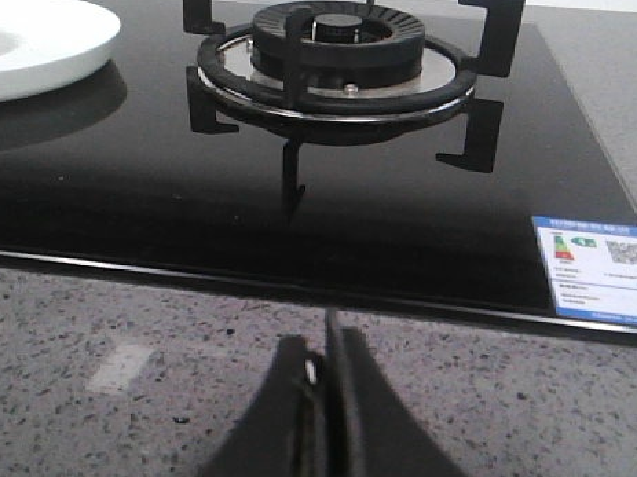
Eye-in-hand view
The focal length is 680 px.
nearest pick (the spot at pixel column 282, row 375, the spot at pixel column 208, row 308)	The spot at pixel column 282, row 375.
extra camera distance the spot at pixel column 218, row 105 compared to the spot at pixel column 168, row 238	0.121 m.
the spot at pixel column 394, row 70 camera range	0.395 m.
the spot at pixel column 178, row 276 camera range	0.243 m.
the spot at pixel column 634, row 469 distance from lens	0.187 m.
